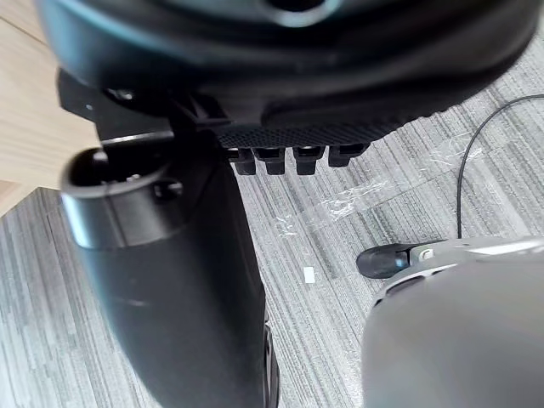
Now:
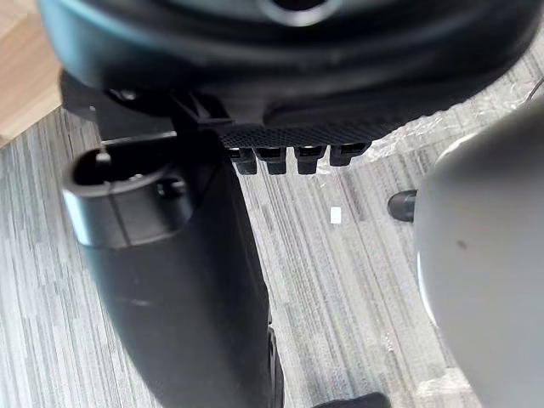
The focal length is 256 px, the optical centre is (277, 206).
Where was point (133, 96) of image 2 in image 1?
on the gripper
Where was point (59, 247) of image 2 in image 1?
[46, 329]
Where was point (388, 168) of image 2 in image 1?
[350, 226]
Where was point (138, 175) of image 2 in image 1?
on the gripper
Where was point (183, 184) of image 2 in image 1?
on the gripper
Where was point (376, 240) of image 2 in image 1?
[350, 297]
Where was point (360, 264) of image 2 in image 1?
[339, 322]
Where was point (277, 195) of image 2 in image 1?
hidden
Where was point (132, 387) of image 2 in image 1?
out of view
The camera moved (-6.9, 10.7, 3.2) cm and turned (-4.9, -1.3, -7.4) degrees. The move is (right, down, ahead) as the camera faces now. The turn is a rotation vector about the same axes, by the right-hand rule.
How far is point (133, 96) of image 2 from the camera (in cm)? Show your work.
In image 1: it moves with the camera, so can't triangulate
Depth by eye: about 4.9 cm
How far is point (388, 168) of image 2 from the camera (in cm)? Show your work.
In image 1: (350, 226)
Lens distortion: small
Corrected for the turn = (350, 226) rotated by (4.9, 1.3, 7.4) degrees = (354, 214)
Parallax in y = 214 - 168 = 46 px
Pixels from centre = 214 - 206 = 8 px
Depth = (focal length * move down - pixels from centre * move ahead) / parallax = (256 * 10.7 - 8 * 3.2) / 46 = (2739.2 - 25.6) / 46 = 2713.6 / 46 = 59.0 cm
